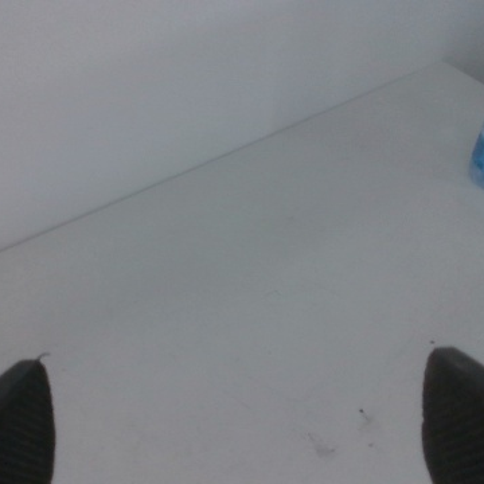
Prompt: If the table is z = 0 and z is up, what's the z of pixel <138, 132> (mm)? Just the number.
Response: 80

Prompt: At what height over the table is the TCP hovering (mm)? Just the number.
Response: 382

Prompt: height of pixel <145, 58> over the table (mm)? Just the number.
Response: 164

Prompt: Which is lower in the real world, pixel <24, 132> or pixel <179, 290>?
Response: pixel <179, 290>

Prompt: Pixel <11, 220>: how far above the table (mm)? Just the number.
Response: 34

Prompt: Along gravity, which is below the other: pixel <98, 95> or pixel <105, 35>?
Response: pixel <98, 95>

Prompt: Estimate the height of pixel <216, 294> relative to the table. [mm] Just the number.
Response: 0

